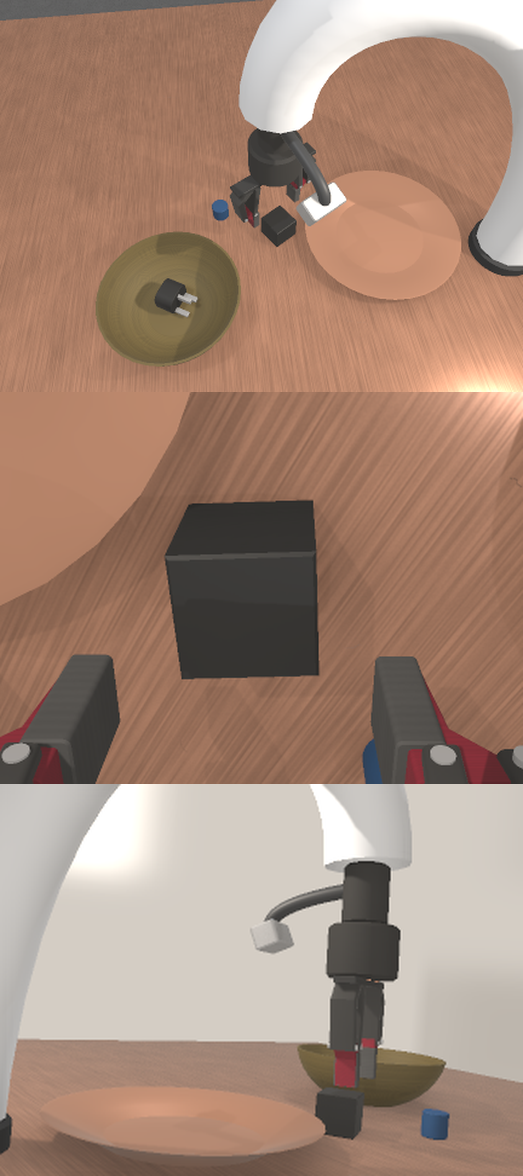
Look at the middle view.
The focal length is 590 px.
(1) Compute the depth of the surface at column 310, row 572 in camera coordinates. Give it in cm. Reply in plain English.
Solution: The surface at column 310, row 572 sits about 14.1 cm away.
(2) Check which of the surface at column 407, row 648 and the block seen at column 245, row 590 is farther from the camera. Reply in plain English.
Solution: The surface at column 407, row 648, it's more distant.
(3) For this image, determine the depth of the surface at column 218, row 763. Give it in cm. Reply in plain English.
Solution: It's about 22.2 cm away.
(4) Pick the farther one: the surface at column 234, row 498 or the surface at column 28, row 647. Reply in plain English.
Solution: The surface at column 28, row 647 lies farther out.
